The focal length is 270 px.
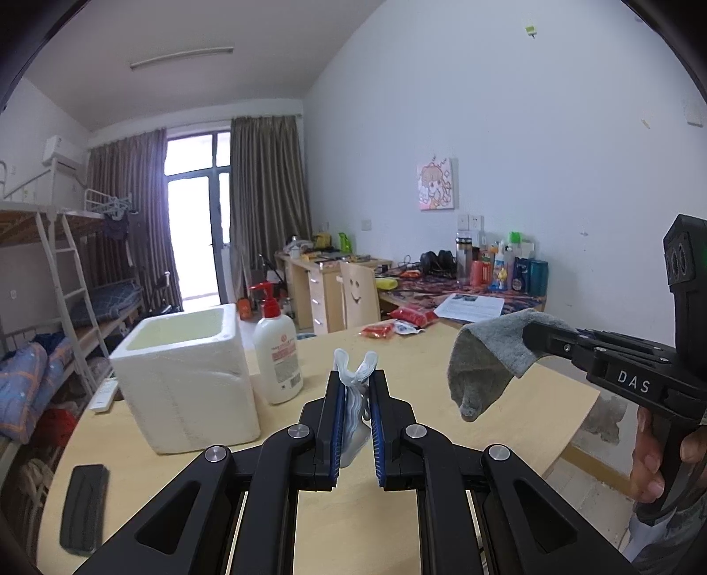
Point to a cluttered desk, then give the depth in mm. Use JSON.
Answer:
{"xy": [412, 288], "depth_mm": 1133}

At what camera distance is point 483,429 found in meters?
0.328

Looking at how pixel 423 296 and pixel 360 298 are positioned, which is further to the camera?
pixel 360 298

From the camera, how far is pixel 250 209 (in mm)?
3246

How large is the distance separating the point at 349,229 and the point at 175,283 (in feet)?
8.039

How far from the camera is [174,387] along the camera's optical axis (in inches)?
10.41

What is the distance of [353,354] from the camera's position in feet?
1.913

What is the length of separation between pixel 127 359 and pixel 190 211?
3708mm

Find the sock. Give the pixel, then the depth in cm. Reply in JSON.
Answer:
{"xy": [485, 353], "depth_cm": 18.2}

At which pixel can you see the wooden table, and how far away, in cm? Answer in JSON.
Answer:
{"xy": [397, 366], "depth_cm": 52.4}

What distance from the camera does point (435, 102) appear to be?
3.999 feet

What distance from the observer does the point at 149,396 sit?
251 mm

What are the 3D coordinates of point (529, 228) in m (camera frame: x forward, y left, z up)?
(0.974, -0.753, 0.345)

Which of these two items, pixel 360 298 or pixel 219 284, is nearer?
pixel 360 298

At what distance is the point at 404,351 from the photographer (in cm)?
58.2

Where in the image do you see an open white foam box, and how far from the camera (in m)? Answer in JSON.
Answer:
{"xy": [185, 376], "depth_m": 0.268}

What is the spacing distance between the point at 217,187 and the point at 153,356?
3.739 m

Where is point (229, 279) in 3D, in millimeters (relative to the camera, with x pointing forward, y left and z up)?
(3476, 1734, 395)

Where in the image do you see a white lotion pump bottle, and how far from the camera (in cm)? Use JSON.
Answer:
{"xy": [276, 353], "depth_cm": 39.7}

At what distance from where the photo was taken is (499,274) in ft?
3.433

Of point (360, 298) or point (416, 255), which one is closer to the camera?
point (360, 298)

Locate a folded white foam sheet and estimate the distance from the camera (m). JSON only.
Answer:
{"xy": [353, 389], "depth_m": 0.118}

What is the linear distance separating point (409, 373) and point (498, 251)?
87.9cm
